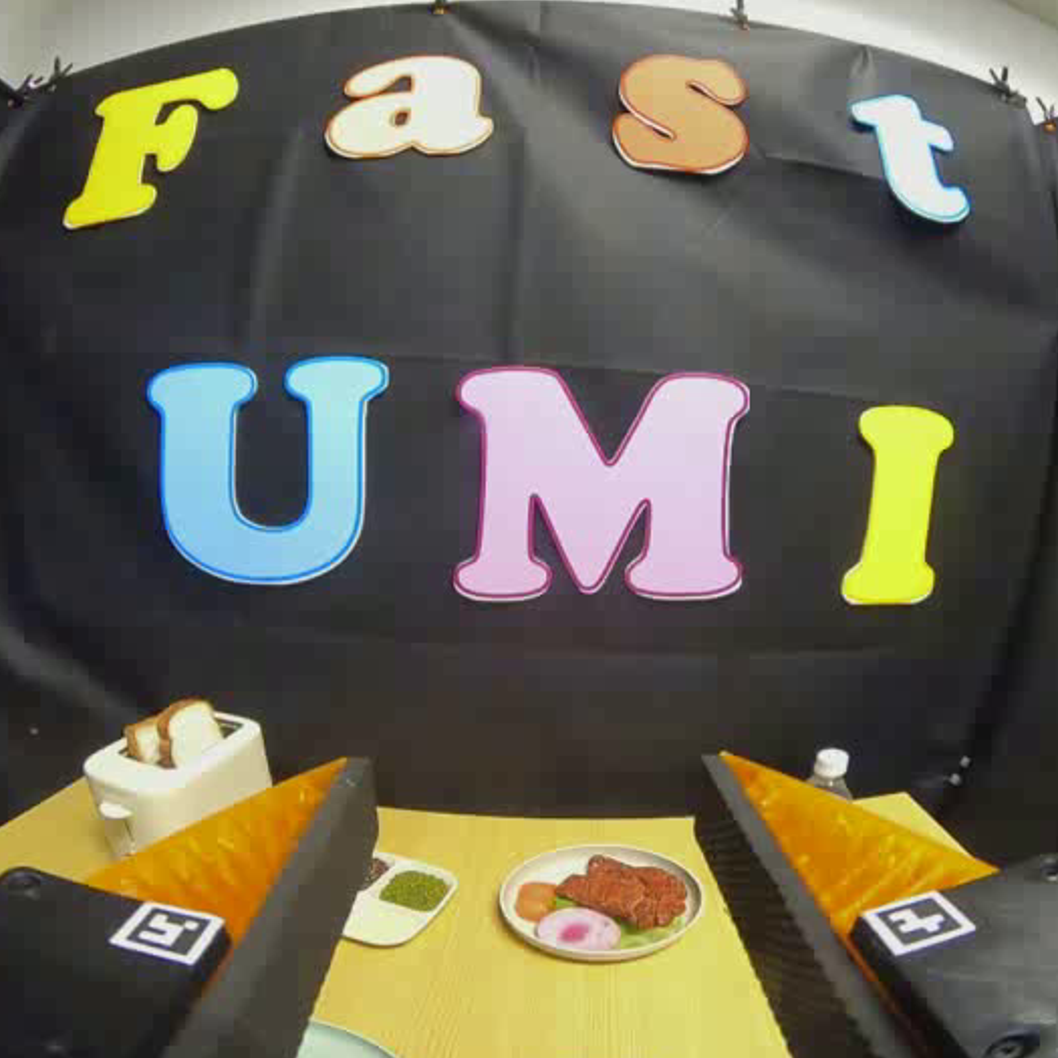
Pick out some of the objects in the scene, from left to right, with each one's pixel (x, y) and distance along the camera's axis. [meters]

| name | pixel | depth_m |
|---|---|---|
| white toaster | [138, 803] | 0.485 |
| yellow letter F | [158, 121] | 0.746 |
| bread slice | [192, 728] | 0.596 |
| blue letter U | [198, 406] | 0.764 |
| white plate | [369, 921] | 0.493 |
| purple letter M | [539, 450] | 0.775 |

